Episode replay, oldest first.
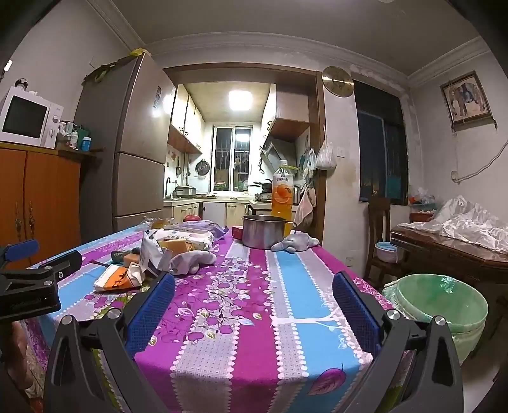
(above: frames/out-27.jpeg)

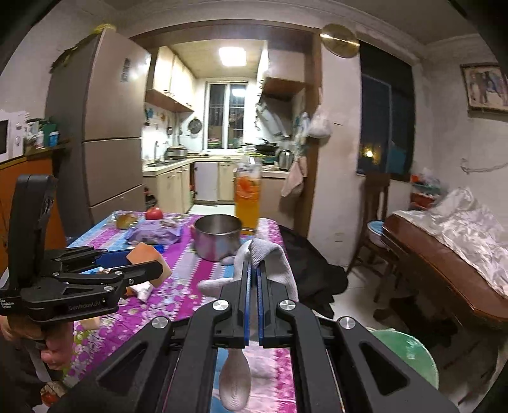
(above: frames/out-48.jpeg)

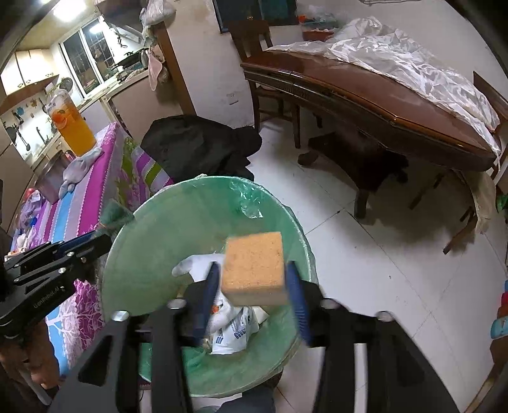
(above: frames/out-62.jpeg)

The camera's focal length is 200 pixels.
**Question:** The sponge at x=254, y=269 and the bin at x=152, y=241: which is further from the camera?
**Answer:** bin

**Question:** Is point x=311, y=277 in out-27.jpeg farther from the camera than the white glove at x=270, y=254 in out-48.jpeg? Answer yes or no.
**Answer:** Yes.

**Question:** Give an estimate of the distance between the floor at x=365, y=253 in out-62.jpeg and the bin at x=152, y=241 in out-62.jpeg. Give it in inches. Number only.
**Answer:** 35.3

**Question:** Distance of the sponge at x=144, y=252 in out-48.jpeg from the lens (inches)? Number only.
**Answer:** 7.0

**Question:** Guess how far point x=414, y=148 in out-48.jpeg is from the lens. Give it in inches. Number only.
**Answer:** 56.5

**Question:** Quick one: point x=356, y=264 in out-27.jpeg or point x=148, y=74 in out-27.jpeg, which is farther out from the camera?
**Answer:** point x=356, y=264 in out-27.jpeg

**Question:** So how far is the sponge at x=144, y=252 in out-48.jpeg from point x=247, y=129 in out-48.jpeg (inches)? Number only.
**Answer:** 137.7

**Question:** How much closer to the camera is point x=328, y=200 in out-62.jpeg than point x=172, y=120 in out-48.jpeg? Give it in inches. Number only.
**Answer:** 72.4

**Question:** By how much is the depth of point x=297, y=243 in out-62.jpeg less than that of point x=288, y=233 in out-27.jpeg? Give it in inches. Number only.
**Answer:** 23.3

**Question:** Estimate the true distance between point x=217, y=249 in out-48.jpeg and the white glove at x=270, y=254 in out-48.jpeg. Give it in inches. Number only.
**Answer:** 15.1

